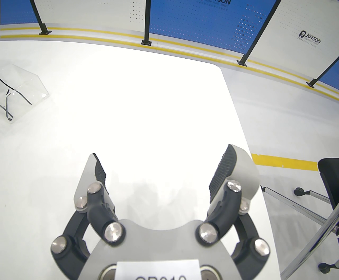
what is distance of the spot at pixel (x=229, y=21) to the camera 1.521m
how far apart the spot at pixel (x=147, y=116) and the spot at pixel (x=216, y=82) 0.242m
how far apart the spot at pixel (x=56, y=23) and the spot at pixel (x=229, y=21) 2.145m
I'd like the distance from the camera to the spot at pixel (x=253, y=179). 0.078m
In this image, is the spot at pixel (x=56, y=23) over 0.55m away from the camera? Yes
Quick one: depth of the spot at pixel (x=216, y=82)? 0.363m
